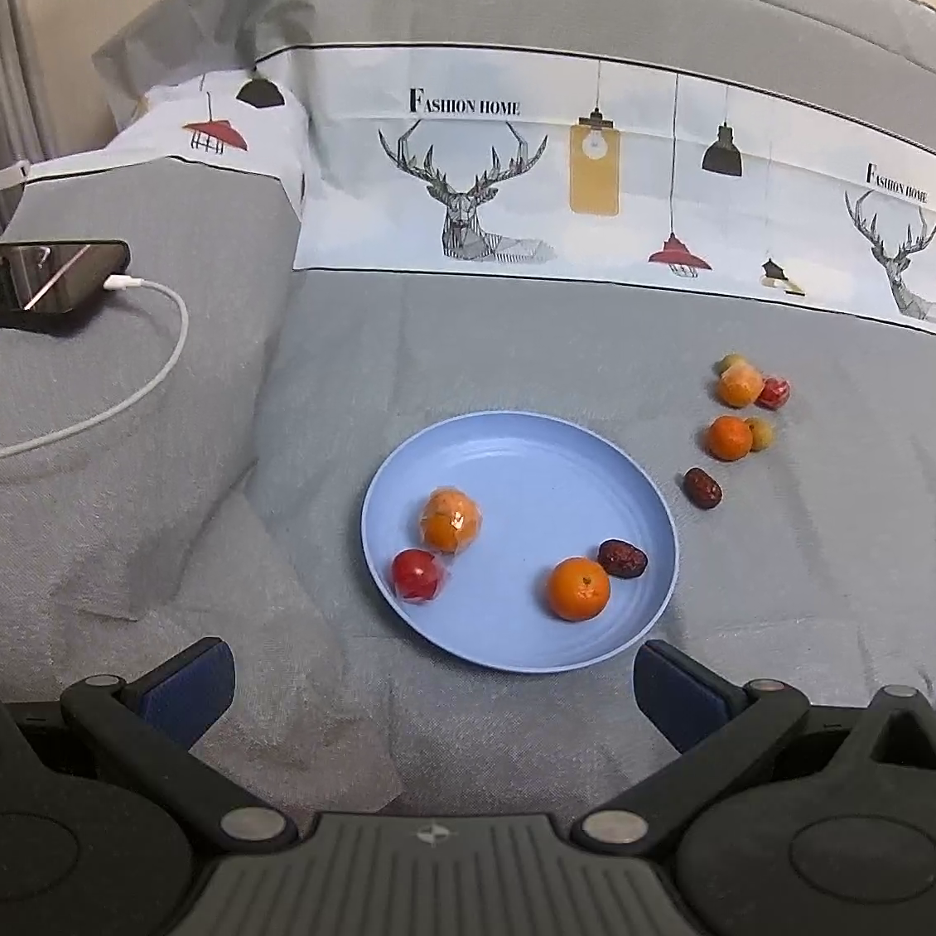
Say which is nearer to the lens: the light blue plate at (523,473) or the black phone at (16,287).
The black phone.
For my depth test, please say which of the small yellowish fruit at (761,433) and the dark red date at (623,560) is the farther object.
The small yellowish fruit.
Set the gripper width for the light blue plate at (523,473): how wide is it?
About 20.0 centimeters.
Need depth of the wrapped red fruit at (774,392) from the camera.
About 49.0 centimeters.
